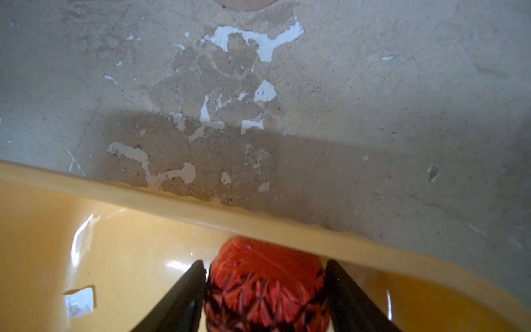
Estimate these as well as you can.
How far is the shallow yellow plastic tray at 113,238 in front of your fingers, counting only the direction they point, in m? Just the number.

0.031

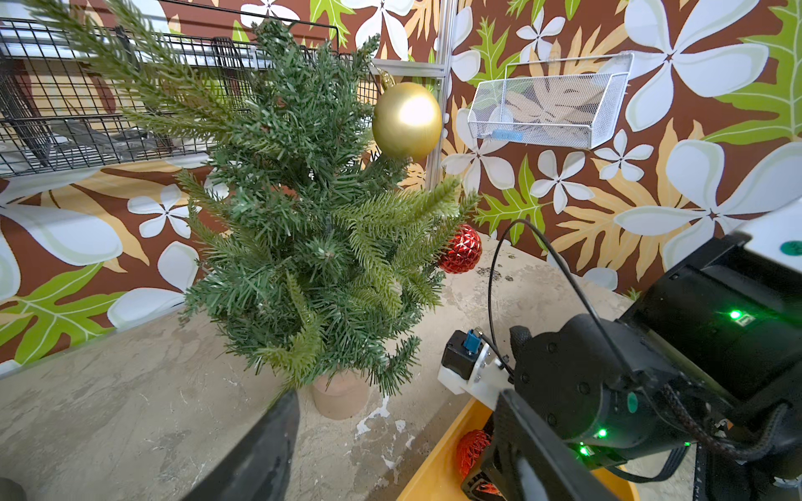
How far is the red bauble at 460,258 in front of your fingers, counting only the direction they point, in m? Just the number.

0.202

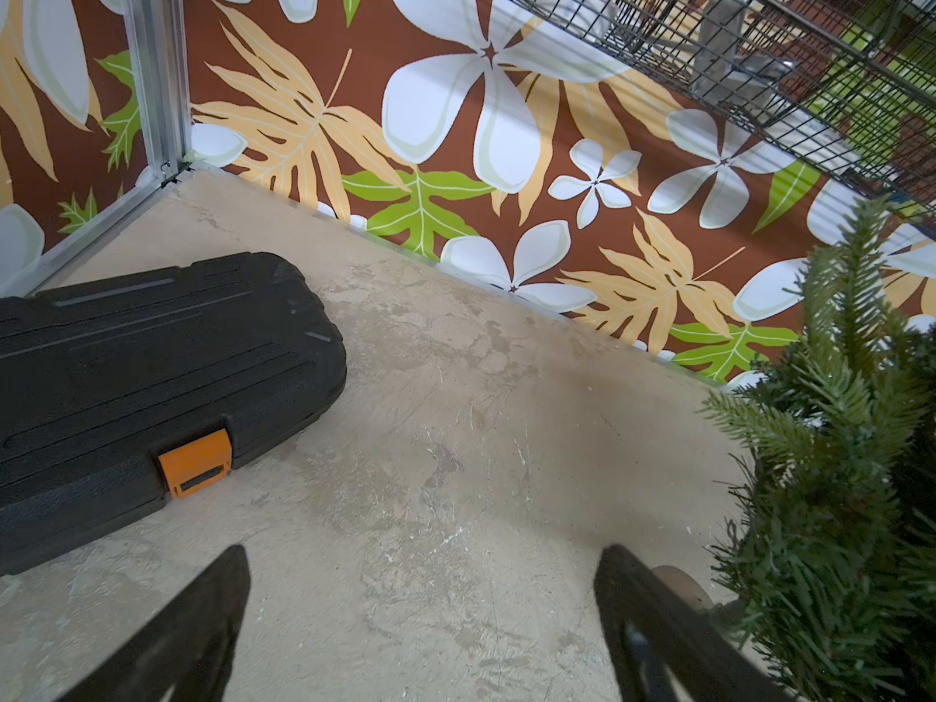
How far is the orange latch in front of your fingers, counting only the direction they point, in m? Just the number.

0.120

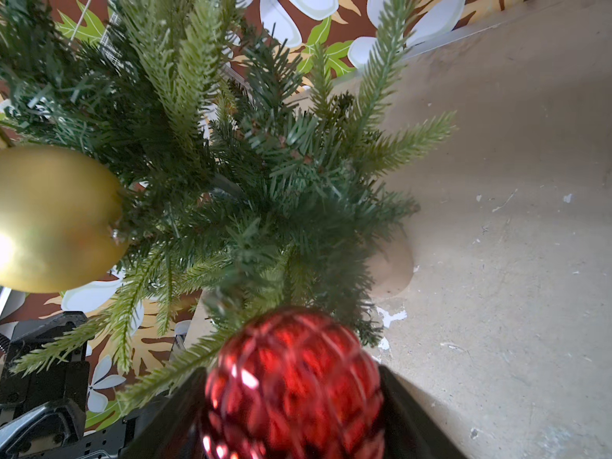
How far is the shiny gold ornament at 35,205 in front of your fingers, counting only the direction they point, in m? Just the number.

0.025

